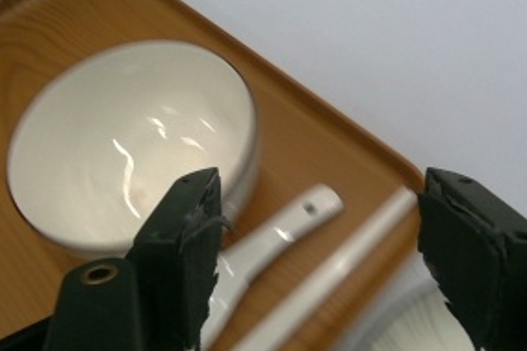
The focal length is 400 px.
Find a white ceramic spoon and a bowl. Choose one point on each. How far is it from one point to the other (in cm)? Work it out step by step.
White ceramic spoon: at (316, 207), depth ≈ 21.6 cm
Bowl: at (141, 117), depth ≈ 21.9 cm
Gap across the image ≈ 10.6 cm
Depth gap = 21.9 - 21.6 = 0.3 cm
Total distance = sqrt(gap across the image^2 + depth gap^2) = sqrt(10.6^2 + 0.3^2) = 10.6 cm
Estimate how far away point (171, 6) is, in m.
0.32
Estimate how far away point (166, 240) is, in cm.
7.0
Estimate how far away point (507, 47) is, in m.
0.28
